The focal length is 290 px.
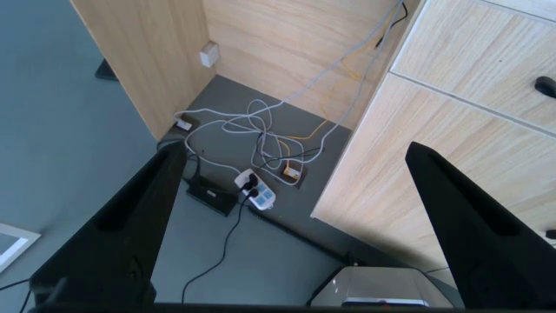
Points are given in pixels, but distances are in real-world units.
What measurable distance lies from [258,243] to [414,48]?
2.632ft

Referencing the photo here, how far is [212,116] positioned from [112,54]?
0.46 meters

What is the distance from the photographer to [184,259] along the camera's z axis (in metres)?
0.97

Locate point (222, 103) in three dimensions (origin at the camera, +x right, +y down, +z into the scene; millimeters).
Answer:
(-238, -244, 1249)

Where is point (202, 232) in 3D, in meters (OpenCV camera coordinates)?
(-0.264, 0.249, 1.017)

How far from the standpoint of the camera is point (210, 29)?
1.13 m

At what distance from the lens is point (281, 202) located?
3.540ft

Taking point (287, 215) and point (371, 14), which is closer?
point (371, 14)

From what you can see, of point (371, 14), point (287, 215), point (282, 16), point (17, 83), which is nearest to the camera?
point (371, 14)

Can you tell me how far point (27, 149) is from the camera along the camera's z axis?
1.12m

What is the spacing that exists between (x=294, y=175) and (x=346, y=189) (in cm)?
37.9

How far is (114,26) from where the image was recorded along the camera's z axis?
788 mm

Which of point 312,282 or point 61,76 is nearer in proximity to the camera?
point 312,282

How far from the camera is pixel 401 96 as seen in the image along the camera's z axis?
454 mm

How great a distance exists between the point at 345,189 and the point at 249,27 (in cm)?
67.5

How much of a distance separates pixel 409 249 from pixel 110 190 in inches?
40.95

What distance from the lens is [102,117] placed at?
47.35 inches

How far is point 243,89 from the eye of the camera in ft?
4.22

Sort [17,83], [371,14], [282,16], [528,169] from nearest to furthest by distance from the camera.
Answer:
[528,169]
[371,14]
[282,16]
[17,83]

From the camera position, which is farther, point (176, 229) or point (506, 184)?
point (176, 229)

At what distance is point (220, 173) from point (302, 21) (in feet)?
1.98

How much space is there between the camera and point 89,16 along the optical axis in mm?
722

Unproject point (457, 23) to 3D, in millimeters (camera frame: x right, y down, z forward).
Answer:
(207, -160, 340)
